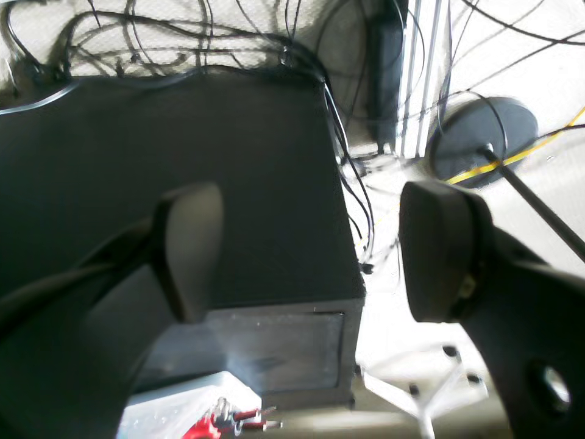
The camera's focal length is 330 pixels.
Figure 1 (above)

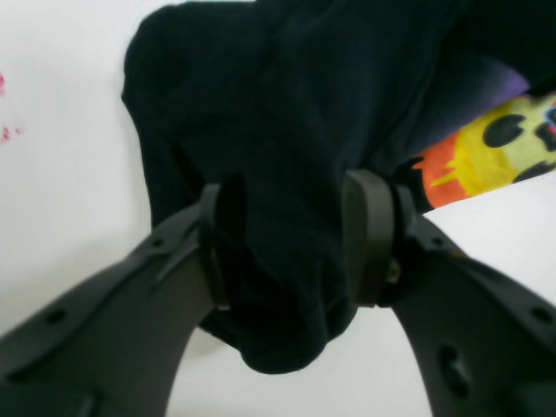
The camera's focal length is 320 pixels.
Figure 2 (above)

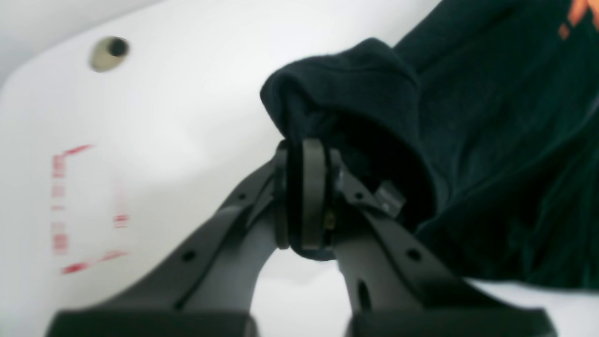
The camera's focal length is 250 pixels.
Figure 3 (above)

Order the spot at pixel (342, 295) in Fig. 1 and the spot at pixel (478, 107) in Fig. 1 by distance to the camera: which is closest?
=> The spot at pixel (342, 295) in Fig. 1
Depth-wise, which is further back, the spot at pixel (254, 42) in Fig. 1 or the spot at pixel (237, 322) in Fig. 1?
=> The spot at pixel (254, 42) in Fig. 1
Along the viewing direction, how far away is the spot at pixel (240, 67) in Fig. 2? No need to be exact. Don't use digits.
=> One hundred seventy-two millimetres
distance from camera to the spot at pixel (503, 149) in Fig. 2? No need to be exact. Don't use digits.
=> One hundred fifty-nine millimetres
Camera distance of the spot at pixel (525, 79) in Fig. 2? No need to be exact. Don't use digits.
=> One hundred fifty-two millimetres
